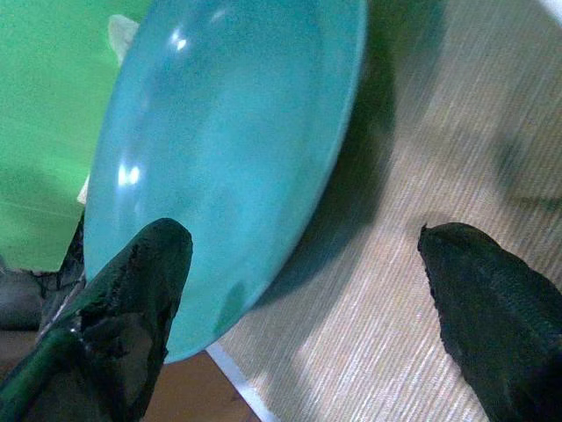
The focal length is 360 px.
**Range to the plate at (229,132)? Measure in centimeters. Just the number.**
18.5

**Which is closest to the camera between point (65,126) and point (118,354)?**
point (118,354)

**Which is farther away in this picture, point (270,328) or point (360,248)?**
point (270,328)

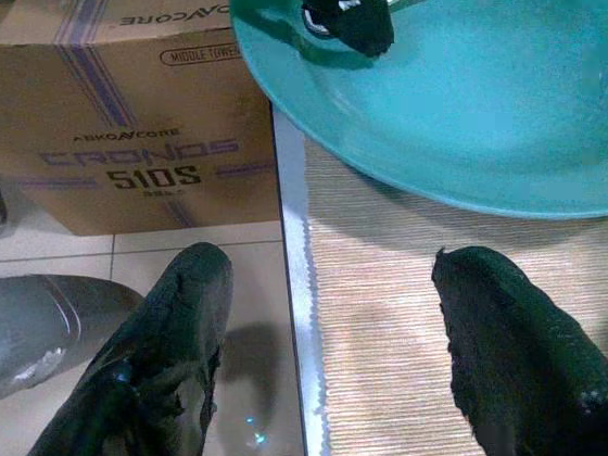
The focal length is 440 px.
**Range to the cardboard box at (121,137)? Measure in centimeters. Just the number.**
61.6

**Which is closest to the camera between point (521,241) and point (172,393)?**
point (172,393)

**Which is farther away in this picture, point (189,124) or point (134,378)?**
point (189,124)

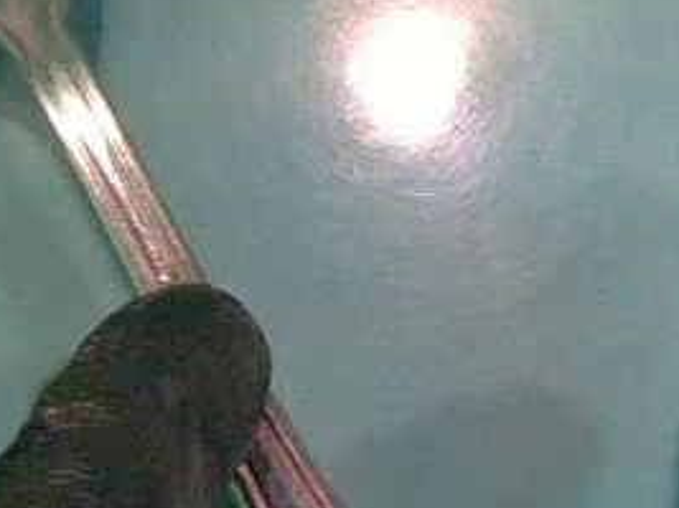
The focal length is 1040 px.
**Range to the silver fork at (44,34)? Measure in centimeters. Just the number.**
11.6

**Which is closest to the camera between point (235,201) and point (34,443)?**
point (34,443)

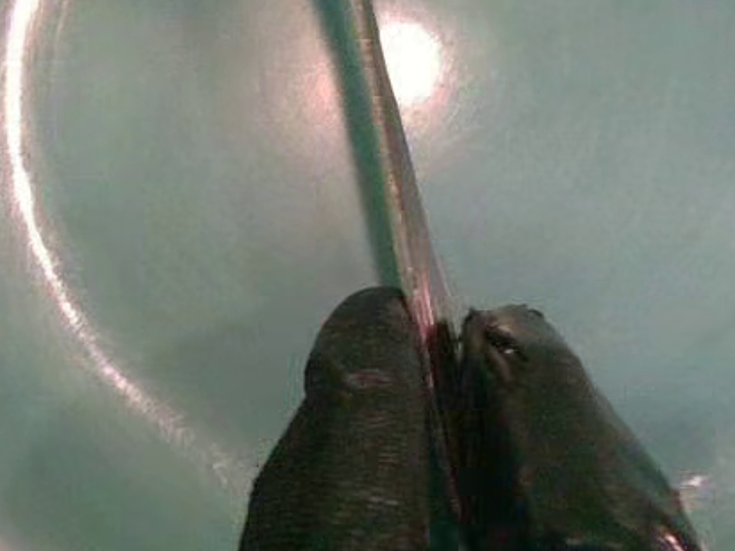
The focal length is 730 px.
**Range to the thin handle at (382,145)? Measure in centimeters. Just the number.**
11.2

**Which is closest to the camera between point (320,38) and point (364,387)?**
point (364,387)

